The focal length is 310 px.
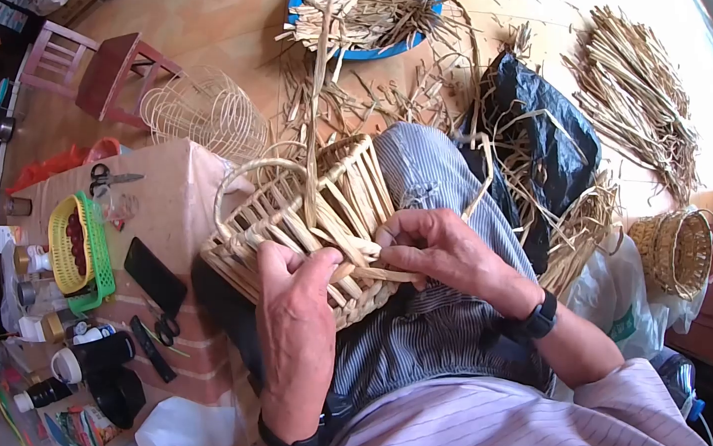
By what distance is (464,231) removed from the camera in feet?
0.959

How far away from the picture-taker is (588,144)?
26.13 inches

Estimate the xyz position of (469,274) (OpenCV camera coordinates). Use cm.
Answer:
(11.0, 4.9, 28.1)

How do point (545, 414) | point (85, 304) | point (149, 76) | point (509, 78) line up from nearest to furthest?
point (545, 414), point (85, 304), point (509, 78), point (149, 76)

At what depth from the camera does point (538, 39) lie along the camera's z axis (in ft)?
2.532

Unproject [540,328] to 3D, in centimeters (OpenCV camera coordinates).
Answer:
(20.0, 11.3, 27.4)

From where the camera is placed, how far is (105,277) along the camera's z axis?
0.459m

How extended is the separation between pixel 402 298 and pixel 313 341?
0.183 meters

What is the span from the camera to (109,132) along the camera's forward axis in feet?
3.319

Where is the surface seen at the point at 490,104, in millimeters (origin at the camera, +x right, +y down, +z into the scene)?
(385, -335, 771)

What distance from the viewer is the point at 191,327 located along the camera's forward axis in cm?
47.2

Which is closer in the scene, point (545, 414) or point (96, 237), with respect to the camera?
point (545, 414)

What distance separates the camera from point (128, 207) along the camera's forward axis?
47.4cm

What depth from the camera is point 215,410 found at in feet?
1.499

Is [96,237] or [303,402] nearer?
[303,402]

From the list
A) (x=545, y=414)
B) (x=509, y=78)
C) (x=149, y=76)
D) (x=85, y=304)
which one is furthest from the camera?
(x=149, y=76)

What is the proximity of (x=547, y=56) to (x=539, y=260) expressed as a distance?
0.695 m

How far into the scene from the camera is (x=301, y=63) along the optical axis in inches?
35.31

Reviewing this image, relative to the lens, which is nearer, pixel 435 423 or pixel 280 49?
pixel 435 423

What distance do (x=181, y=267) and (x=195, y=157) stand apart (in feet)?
0.645

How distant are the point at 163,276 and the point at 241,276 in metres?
0.275

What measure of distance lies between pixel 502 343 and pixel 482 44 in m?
0.911

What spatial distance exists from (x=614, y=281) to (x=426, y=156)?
2.701 feet
